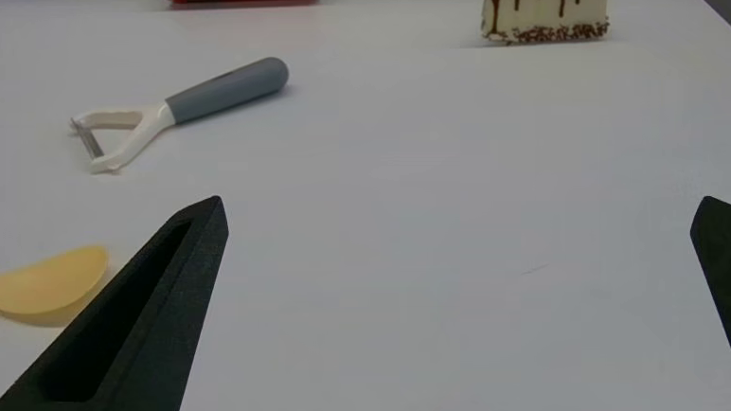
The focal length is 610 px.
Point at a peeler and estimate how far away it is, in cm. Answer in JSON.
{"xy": [254, 80], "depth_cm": 40.9}
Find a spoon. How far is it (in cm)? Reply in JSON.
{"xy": [44, 287], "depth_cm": 26.5}
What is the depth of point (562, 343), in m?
0.24
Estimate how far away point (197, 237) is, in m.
0.11
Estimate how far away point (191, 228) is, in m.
0.11
